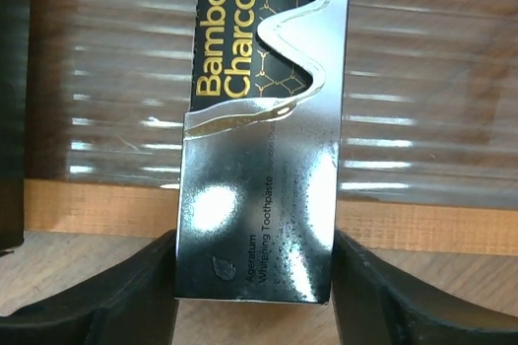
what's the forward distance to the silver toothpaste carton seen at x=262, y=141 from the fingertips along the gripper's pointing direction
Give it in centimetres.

0.8 centimetres

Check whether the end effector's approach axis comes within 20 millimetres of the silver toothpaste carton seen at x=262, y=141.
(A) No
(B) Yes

(A) No

